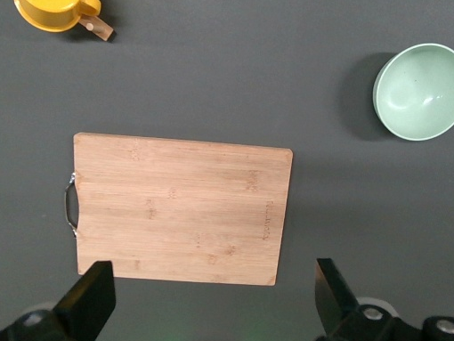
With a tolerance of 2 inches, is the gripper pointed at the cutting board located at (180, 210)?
No.
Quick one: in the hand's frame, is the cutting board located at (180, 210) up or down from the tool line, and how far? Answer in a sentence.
For the arm to point straight at the cutting board located at (180, 210), its up/down shift in gripper coordinates is 6.5 centimetres down.
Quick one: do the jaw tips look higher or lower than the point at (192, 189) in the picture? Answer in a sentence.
In the picture, the jaw tips appear lower than the point at (192, 189).
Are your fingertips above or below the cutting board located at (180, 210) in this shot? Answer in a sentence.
In the shot, the fingertips are below the cutting board located at (180, 210).
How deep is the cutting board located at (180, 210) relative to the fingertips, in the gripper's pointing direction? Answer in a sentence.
The along-axis distance from the fingertips to the cutting board located at (180, 210) works out to 38.2 centimetres.
